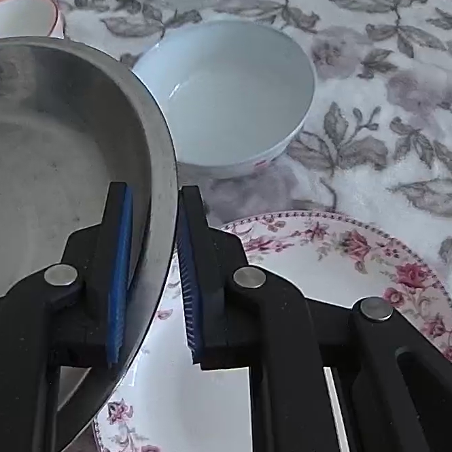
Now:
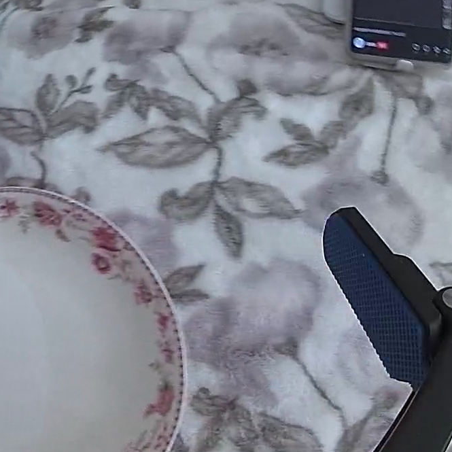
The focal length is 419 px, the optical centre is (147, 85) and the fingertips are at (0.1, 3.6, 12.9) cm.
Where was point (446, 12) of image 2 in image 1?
out of view
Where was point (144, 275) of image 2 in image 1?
[443, 312]
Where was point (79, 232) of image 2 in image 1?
[383, 266]
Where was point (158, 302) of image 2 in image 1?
[451, 336]
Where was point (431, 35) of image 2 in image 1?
out of view
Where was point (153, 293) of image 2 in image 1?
[447, 328]
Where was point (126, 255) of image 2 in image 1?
[429, 292]
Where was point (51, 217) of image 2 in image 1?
[358, 248]
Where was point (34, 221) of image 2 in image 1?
[336, 249]
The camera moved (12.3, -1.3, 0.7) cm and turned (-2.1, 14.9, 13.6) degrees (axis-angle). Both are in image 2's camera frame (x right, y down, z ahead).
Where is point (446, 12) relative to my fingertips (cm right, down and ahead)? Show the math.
In image 1: out of view, so can't triangulate
Depth ≈ 21.0 cm
Right of the camera ≈ 18.7 cm
Down from the camera ≈ -4.6 cm
From the fingertips = (right, down, depth) - fingertips = (18.7, -4.6, 21.0) - (0.1, 3.6, 12.9) = (18.6, -8.2, 8.1) cm
Between the fingers? no
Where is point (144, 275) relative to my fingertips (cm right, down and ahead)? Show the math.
In image 1: (443, 312)
Lens distortion: too large to triangulate
Depth ≈ 17.2 cm
Right of the camera ≈ -0.1 cm
Down from the camera ≈ 8.4 cm
From the fingertips = (right, down, depth) - fingertips = (-0.1, 8.4, 17.2) - (0.1, 3.6, 12.9) = (-0.2, 4.8, 4.3) cm
Between the fingers? no
